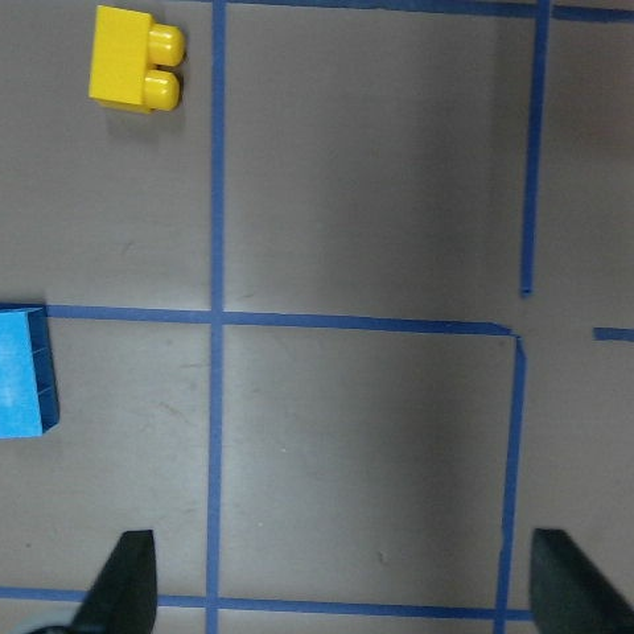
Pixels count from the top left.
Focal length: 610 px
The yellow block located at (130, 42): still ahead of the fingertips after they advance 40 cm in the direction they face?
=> No.
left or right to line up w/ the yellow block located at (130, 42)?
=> Left.
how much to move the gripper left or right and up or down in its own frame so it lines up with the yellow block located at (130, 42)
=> 13.2 cm to the left / 21.8 cm up.
